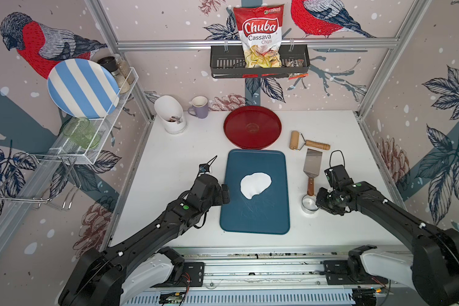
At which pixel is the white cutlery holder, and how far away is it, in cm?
(169, 108), 109.9 cm
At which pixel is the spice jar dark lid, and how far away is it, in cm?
(111, 64), 80.2 cm
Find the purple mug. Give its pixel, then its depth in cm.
(199, 108), 116.4 cm
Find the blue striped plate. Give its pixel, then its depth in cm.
(85, 88), 74.8 cm
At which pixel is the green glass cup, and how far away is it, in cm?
(80, 130), 71.9 cm
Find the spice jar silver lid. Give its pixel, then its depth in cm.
(124, 68), 86.9 cm
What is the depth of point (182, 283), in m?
0.73
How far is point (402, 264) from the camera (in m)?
0.51
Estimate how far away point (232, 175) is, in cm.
97.8
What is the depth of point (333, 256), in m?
0.81
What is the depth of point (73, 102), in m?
0.72
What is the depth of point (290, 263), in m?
0.78
